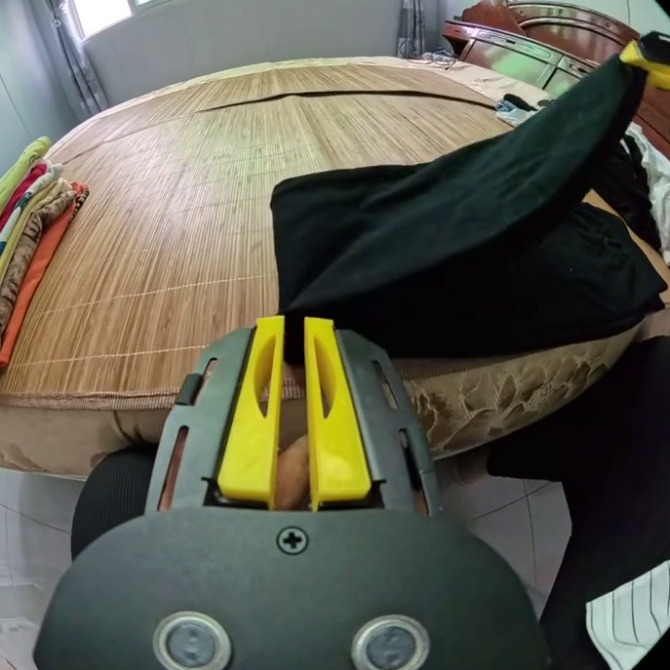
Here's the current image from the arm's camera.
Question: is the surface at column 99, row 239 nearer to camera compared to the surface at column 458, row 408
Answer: no

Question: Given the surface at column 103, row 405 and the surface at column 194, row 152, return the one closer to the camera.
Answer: the surface at column 103, row 405

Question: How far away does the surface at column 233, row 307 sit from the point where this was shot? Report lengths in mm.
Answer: about 258 millimetres

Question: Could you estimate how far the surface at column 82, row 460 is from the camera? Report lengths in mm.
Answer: about 238 millimetres

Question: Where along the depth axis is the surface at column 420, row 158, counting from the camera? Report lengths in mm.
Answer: about 435 millimetres

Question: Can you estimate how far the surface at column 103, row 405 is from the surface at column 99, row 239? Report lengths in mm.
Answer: about 298 millimetres

